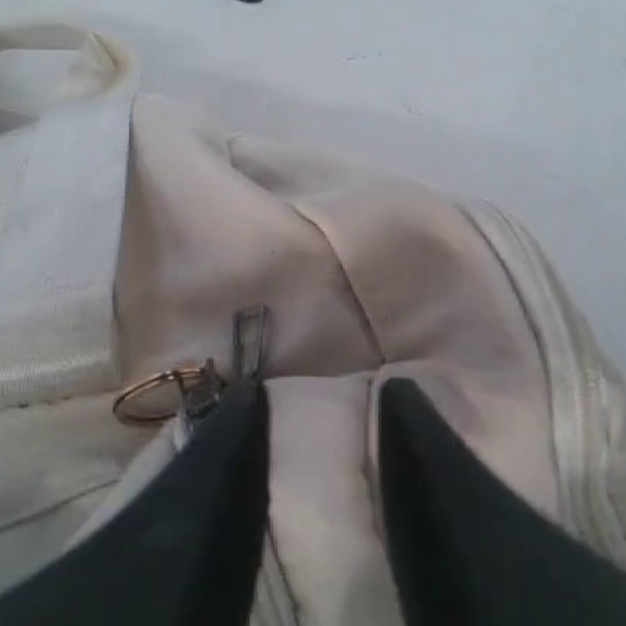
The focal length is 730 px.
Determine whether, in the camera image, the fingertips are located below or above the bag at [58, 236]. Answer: Below
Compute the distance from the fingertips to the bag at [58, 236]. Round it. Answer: Roughly 15 centimetres
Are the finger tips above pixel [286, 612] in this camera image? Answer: Yes
